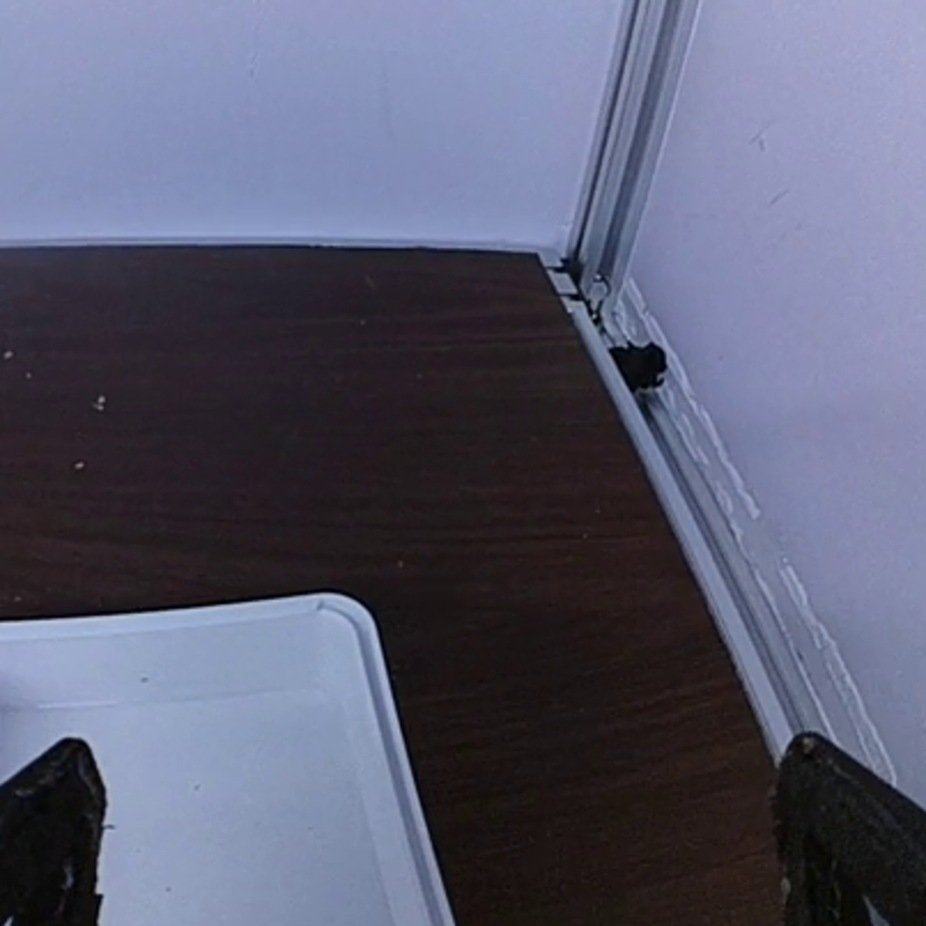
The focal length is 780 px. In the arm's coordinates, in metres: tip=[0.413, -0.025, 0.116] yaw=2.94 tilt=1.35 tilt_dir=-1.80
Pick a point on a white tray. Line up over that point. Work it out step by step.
White tray: pixel (237, 724)
Spot straight below the gripper: (404, 918)
Gap right in the image: about -0.044 m
Gap up in the image: about 0.059 m
Image right, in the arm's axes = (cos(yaw), sin(yaw)) = (cos(2.94), sin(2.94)) = (-0.980, 0.200)
Image up, in the arm's axes = (-sin(yaw), cos(yaw)) = (-0.200, -0.980)
Move = gap right * image right + gap up * image up = -0.044 * (-0.980, 0.200) + 0.059 * (-0.200, -0.980) = (0.031, -0.067) m
Goal = tip + move = (0.413, -0.025) + (0.031, -0.067) = (0.444, -0.092) m
Length of the move = sqrt(0.031^2 + (-0.067)^2) = 0.074 m
Already lined up (within 0.02 m)? 0.074 >= 0.02, so no
